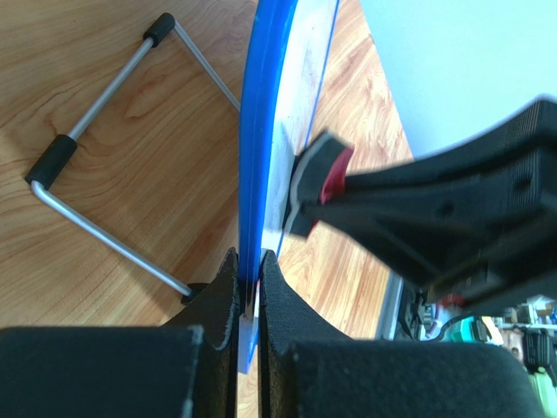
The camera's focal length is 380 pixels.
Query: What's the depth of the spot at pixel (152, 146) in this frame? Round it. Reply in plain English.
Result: The distance from the camera to the spot at pixel (152, 146) is 22 cm.
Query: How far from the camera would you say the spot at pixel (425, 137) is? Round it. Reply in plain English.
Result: The spot at pixel (425, 137) lies at roughly 76 cm from the camera.
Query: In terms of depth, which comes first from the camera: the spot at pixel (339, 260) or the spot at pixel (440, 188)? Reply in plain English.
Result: From the camera's viewpoint, the closer of the spot at pixel (339, 260) and the spot at pixel (440, 188) is the spot at pixel (440, 188).
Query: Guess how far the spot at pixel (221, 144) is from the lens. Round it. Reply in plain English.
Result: The distance from the camera to the spot at pixel (221, 144) is 27 cm.
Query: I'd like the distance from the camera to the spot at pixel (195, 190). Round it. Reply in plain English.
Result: In this image, the depth of the spot at pixel (195, 190) is roughly 24 cm.
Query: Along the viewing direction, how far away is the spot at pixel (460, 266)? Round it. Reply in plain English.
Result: Seen from the camera, the spot at pixel (460, 266) lies at a depth of 18 cm.
